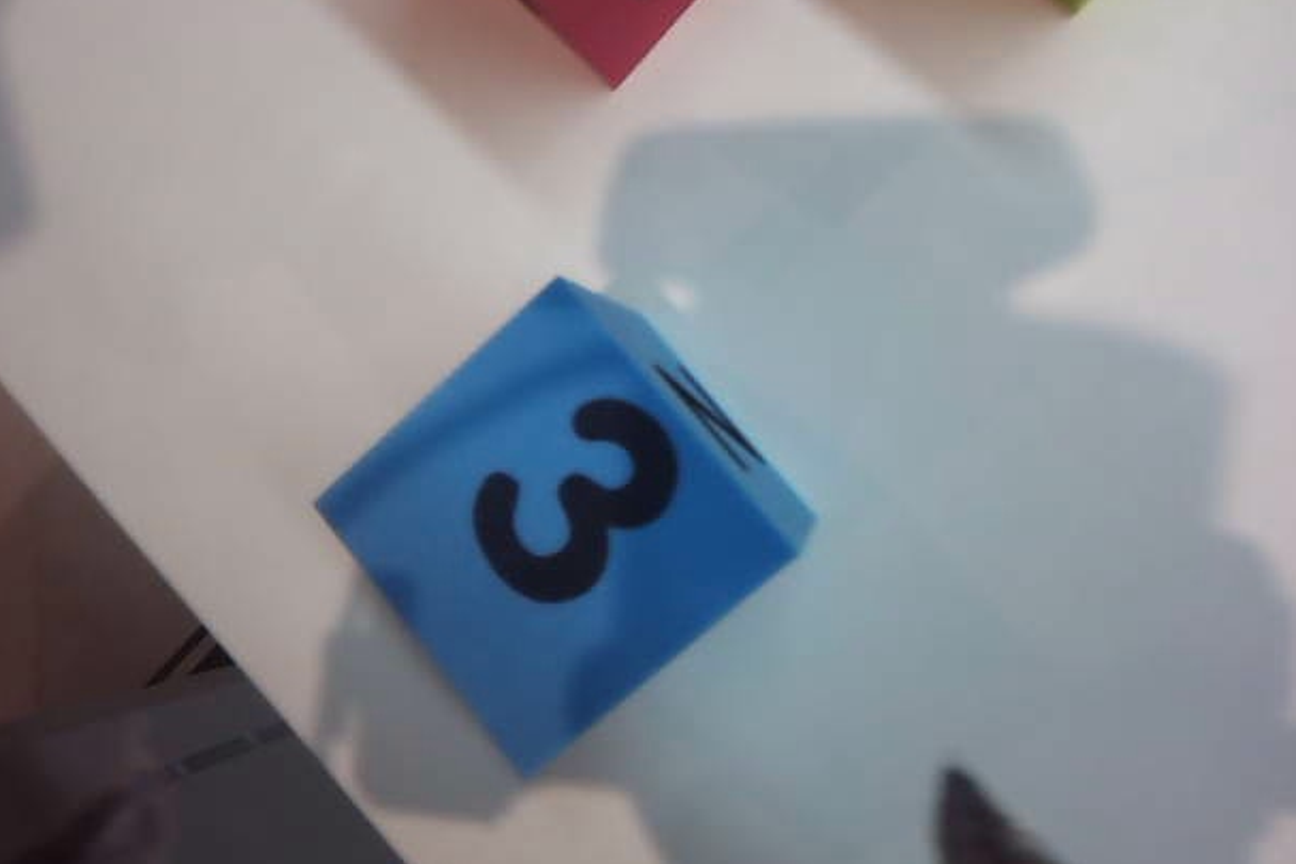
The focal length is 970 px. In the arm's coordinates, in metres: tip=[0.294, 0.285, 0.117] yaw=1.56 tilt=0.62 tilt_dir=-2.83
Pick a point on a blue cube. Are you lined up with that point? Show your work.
Blue cube: pixel (562, 523)
Going straight down, the gripper lands at: (634, 699)
Gap right in the picture ≈ -0.010 m
Gap up in the picture ≈ 0.023 m
Picture right, in the arm's axes = (cos(yaw), sin(yaw)) = (cos(1.56), sin(1.56)) = (0.011, 1.000)
Picture up, in the arm's axes = (-sin(yaw), cos(yaw)) = (-1.000, 0.011)
Move = gap right · picture right + gap up · picture up = -0.010 · (0.011, 1.000) + 0.023 · (-1.000, 0.011) = (-0.023, -0.010) m
Goal = tip + move = (0.294, 0.285) + (-0.023, -0.010) = (0.271, 0.275) m
Distance to move = √((-0.023)² + (-0.010)²) = 0.025 m
Lined up (within 0.02 m)? 0.025 ≥ 0.02, so no
